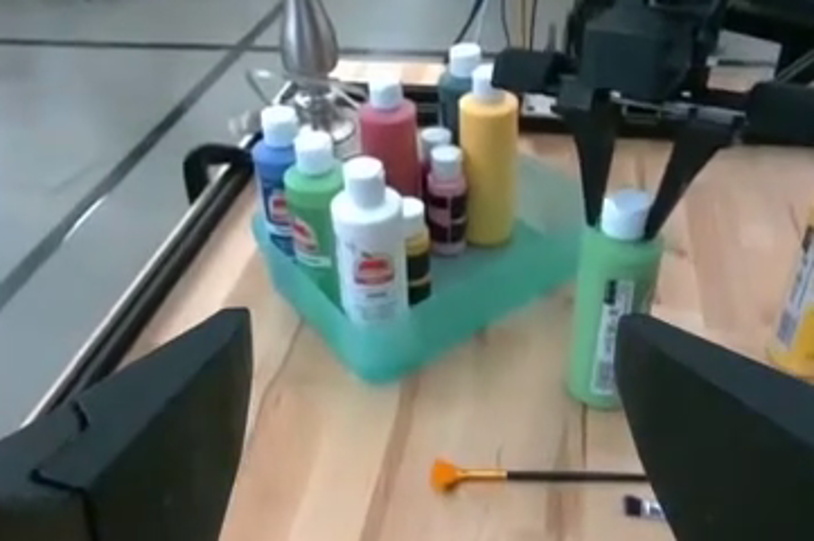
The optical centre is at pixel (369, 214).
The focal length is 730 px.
Query: where's the green bottle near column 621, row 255 relative to the fingertips? xyz in inches, axes x right, y down, z forward
Result: [5.4, 0.2, 12.6]
